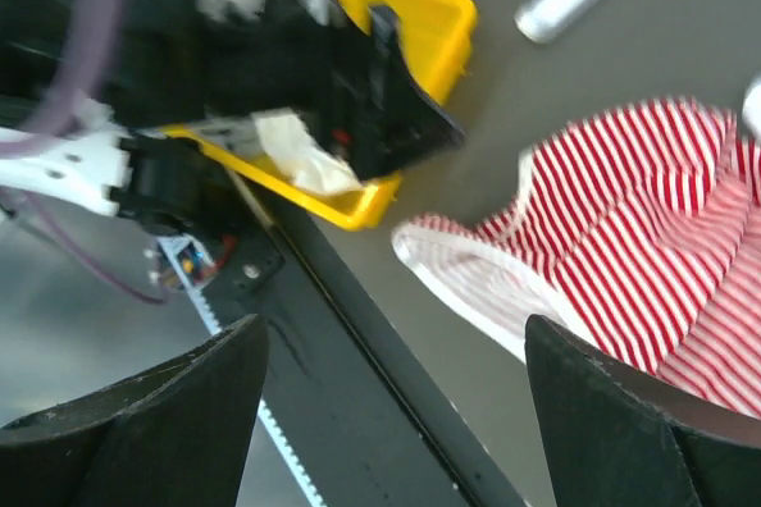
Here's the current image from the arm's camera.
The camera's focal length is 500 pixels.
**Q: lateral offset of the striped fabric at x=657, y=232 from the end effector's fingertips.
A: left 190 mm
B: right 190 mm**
B

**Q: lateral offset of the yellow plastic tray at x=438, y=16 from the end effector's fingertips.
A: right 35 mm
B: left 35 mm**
A

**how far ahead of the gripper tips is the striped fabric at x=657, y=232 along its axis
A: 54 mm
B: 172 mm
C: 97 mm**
B

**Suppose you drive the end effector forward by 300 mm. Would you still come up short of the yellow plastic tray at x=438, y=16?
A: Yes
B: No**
A

